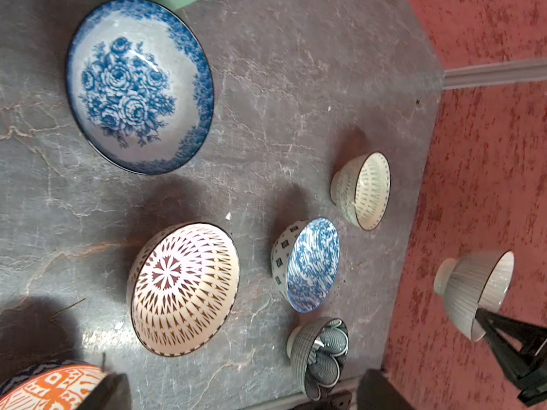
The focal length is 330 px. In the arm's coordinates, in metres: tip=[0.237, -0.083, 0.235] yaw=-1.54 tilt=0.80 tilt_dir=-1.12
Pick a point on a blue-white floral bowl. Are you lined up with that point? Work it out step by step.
Blue-white floral bowl: at (140, 84)
Spot straight below the gripper: (43, 233)
Offset right in the image ≈ 0.083 m
Offset up in the image ≈ 0.113 m
Image right, in the arm's axes = (cos(yaw), sin(yaw)) = (cos(-1.54), sin(-1.54)) = (0.031, -1.000)
Image up, in the arm's axes = (-sin(yaw), cos(yaw)) = (1.000, 0.031)
Move = offset right × image right + offset up × image up = 0.083 × (0.031, -1.000) + 0.113 × (1.000, 0.031) = (0.116, -0.079) m
Goal = tip + move = (0.237, -0.083) + (0.116, -0.079) = (0.353, -0.162) m
Distance to move = √(0.116² + (-0.079)²) = 0.140 m
Lined up (within 0.02 m)? 0.140 ≥ 0.02, so no
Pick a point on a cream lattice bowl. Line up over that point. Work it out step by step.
Cream lattice bowl: at (182, 284)
Spot straight below the gripper: (43, 233)
Offset right in the image ≈ 0.115 m
Offset up in the image ≈ -0.069 m
Image right, in the arm's axes = (cos(yaw), sin(yaw)) = (cos(-1.54), sin(-1.54)) = (0.031, -1.000)
Image up, in the arm's axes = (-sin(yaw), cos(yaw)) = (1.000, 0.031)
Move = offset right × image right + offset up × image up = 0.115 × (0.031, -1.000) + (-0.069) × (1.000, 0.031) = (-0.065, -0.117) m
Goal = tip + move = (0.237, -0.083) + (-0.065, -0.117) = (0.172, -0.200) m
Distance to move = √((-0.065)² + (-0.117)²) = 0.134 m
Lined up already (within 0.02 m)? 0.134 ≥ 0.02, so no
